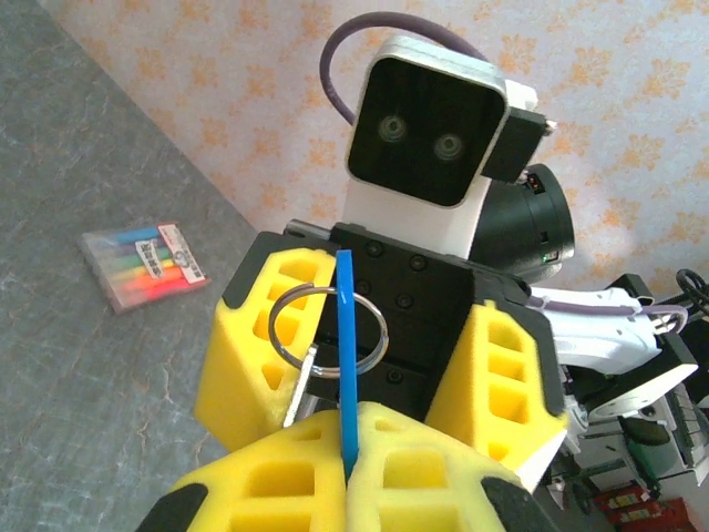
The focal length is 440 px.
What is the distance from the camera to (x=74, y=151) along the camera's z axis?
542 millimetres

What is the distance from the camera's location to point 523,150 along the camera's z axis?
5.36 inches

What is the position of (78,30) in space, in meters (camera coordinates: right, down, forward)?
(-0.434, -0.378, 0.690)

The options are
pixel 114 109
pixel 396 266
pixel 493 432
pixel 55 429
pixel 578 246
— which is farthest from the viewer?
pixel 578 246

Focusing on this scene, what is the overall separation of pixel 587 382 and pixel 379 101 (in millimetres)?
378

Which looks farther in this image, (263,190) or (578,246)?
(263,190)

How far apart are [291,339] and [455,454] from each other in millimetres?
53

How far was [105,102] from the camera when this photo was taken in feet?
2.045

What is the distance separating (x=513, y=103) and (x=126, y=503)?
17.68 inches

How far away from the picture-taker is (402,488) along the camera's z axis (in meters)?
0.072

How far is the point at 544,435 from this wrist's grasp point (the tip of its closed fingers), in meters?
0.045

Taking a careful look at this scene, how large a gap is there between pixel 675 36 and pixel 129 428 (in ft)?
2.522

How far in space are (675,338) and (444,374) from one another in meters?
0.334

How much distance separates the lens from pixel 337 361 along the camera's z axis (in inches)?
6.49

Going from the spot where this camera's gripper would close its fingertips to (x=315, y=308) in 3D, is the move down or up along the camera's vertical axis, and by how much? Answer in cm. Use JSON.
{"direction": "up", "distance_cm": 2.4}

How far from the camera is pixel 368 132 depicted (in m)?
0.143

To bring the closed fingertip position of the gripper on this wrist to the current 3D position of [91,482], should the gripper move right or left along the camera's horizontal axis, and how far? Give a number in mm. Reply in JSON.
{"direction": "left", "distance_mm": 228}

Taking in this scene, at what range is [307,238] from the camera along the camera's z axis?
0.145 meters

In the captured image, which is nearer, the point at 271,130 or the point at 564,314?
the point at 564,314

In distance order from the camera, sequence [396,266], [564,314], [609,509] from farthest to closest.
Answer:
[609,509], [564,314], [396,266]

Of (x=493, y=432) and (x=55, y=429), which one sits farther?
(x=55, y=429)

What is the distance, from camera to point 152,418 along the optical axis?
1.473 feet

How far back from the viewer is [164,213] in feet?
1.979

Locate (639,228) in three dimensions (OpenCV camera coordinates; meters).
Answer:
(0.445, -0.058, 0.661)

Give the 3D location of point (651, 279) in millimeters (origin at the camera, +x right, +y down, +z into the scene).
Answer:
(488, 21, 696)

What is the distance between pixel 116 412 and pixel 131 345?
75 mm

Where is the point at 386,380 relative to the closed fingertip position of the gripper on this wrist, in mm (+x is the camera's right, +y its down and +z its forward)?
(13, 8, 72)
